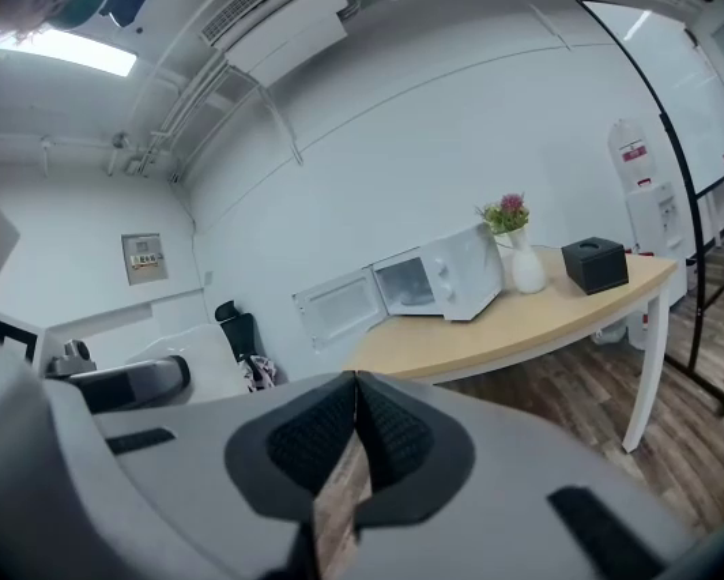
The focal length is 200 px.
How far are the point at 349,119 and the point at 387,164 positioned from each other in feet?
1.801

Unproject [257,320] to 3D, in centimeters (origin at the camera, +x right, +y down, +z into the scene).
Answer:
(-112.2, 34.7, 208.1)

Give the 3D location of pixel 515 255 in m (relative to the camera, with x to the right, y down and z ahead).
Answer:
(0.500, -0.104, 0.579)

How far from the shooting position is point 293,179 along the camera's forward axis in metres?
1.628

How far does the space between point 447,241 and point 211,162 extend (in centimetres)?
291.1

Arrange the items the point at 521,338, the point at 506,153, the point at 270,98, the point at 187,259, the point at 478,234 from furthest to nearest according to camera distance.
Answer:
the point at 187,259
the point at 270,98
the point at 506,153
the point at 478,234
the point at 521,338

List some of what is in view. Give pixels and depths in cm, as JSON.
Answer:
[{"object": "white microwave", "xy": [447, 282], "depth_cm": 57.3}, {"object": "wooden table", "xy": [516, 334], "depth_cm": 41.8}]

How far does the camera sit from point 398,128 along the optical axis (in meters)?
1.281

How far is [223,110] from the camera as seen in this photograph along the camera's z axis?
5.205ft

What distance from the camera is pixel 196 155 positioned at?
6.097 feet

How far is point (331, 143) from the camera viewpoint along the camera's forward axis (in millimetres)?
1458

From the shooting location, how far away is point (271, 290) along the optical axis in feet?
6.340

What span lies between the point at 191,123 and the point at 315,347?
2994mm

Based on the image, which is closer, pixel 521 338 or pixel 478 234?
pixel 521 338

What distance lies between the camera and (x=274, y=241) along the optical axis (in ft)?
5.947

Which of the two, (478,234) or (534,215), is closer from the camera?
(478,234)

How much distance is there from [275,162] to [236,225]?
807mm

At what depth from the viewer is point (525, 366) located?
1.216 meters
